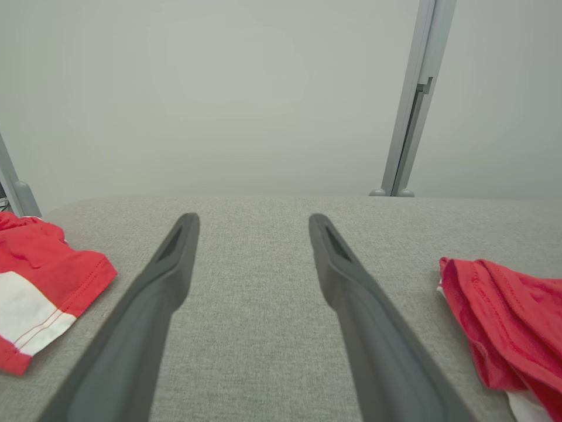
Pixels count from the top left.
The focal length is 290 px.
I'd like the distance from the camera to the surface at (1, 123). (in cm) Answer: The camera is 65 centimetres from the surface at (1, 123).
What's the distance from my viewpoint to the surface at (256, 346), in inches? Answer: The camera is 8 inches from the surface at (256, 346).
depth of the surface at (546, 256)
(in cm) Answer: Roughly 30 centimetres.
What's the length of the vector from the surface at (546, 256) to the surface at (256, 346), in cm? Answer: Looks like 31 centimetres.
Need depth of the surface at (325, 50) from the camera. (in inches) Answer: I'd estimate 23 inches.
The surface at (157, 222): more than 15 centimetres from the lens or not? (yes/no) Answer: yes
